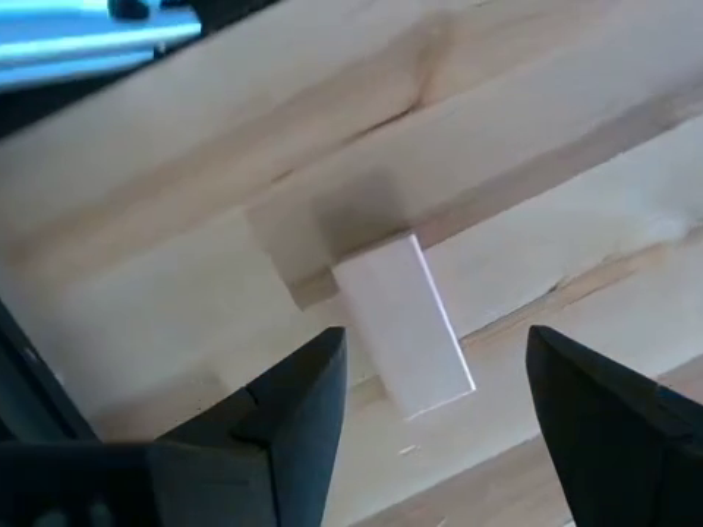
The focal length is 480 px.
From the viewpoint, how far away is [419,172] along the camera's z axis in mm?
166

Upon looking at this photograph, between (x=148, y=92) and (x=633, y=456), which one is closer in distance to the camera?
(x=633, y=456)

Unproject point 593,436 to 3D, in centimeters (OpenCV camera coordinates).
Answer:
(3.9, 2.8, 7.3)

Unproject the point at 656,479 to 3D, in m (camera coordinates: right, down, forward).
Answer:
(0.040, 0.028, 0.058)

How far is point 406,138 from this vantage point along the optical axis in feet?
0.54

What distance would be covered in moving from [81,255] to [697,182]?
224mm

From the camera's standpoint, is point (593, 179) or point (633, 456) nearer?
point (633, 456)

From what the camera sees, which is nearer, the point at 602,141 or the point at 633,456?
the point at 633,456

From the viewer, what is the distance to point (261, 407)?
0.07m

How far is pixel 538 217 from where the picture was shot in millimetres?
168

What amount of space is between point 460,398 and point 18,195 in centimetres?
17.2

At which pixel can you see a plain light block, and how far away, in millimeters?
(403, 340), 162 millimeters

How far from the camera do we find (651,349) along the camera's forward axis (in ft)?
0.58

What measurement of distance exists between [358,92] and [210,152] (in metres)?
0.05

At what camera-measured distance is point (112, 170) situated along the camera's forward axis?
6.61 inches

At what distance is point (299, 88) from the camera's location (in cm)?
16.1

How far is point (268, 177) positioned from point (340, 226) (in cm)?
3.0

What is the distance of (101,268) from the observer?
0.572 ft
